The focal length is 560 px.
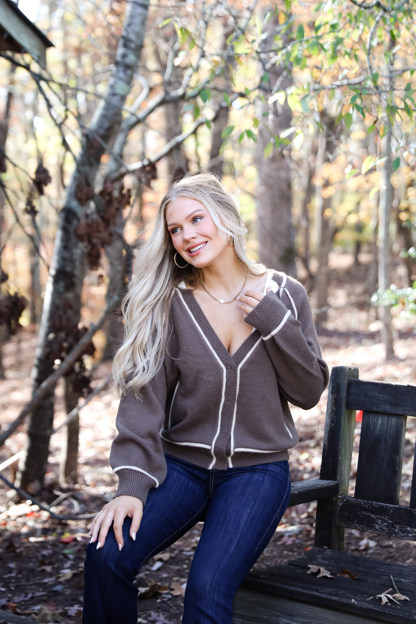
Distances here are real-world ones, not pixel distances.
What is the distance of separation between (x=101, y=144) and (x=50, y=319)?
140 centimetres

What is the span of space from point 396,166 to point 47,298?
3.13m

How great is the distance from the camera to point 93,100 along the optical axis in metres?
16.2

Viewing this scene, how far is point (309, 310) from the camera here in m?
2.65

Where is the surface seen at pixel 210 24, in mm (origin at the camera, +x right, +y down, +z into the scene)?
(36, -4978, 9648)

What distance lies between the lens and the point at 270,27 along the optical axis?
27.4ft

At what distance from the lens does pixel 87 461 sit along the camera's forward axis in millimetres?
7176

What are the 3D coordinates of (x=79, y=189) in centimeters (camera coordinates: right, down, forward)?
(-90, -86, 391)

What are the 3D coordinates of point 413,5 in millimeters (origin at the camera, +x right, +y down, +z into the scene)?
(1315, -1959, 3562)

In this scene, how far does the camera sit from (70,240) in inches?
188

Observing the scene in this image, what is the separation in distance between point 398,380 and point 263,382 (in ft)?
19.1

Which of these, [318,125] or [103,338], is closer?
[318,125]

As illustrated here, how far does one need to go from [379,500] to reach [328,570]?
1.55 feet

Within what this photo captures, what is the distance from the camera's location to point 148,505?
2.30 meters

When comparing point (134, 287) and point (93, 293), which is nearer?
point (134, 287)

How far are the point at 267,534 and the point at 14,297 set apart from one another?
2.41m

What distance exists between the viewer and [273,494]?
7.60 ft

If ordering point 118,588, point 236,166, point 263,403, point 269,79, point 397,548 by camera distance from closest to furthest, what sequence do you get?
point 118,588 → point 263,403 → point 397,548 → point 269,79 → point 236,166

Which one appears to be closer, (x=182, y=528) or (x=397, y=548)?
(x=182, y=528)

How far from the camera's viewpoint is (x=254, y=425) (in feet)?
8.03

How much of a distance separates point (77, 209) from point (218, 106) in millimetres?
2013

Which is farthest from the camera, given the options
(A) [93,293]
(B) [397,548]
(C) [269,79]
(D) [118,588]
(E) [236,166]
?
(A) [93,293]

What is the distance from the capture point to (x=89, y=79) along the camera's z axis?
377 inches
